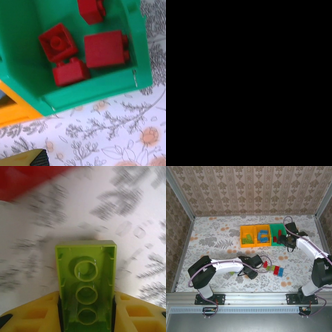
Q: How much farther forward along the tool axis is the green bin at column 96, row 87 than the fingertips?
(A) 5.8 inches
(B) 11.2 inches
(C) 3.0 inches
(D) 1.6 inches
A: (C) 3.0 inches
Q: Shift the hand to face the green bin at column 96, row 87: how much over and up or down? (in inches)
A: 0.4 inches to the left and 0.3 inches up.
